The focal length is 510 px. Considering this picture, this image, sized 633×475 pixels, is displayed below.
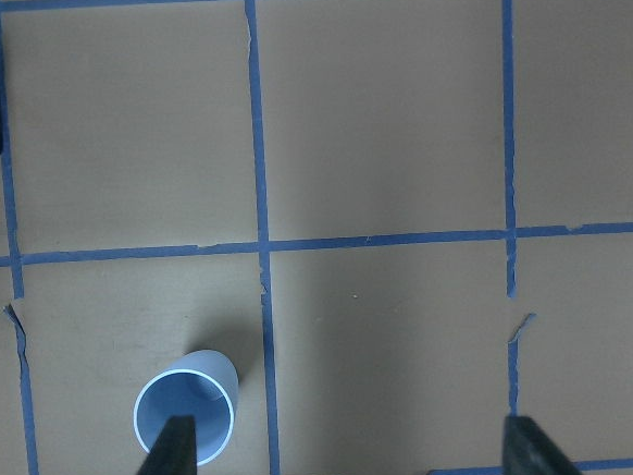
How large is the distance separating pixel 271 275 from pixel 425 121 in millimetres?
207

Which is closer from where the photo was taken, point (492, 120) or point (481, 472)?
point (492, 120)

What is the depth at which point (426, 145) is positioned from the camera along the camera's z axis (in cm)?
48.5

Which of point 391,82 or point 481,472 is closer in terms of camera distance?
point 391,82

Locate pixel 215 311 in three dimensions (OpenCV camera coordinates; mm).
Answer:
(-98, 72, 496)

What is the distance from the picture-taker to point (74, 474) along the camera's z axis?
50.9cm

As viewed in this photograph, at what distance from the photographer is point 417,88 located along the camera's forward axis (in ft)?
1.57

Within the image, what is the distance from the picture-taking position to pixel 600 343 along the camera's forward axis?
506 mm

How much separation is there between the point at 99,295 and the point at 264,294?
160mm

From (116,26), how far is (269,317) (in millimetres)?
306

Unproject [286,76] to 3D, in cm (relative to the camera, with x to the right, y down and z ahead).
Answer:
(-2.8, -14.9, 47.5)

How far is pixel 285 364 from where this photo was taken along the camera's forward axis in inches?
19.79

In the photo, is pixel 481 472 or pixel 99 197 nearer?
pixel 99 197

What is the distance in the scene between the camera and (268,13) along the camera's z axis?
0.47 metres

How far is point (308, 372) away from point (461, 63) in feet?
1.08

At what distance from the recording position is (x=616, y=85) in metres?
0.48

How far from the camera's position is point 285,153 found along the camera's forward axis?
18.99 inches

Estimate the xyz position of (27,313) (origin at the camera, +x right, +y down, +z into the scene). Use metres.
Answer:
(-0.281, 0.074, 0.491)

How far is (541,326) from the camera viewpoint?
503 mm

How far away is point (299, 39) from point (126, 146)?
0.622ft

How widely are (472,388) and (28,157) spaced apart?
0.48 metres
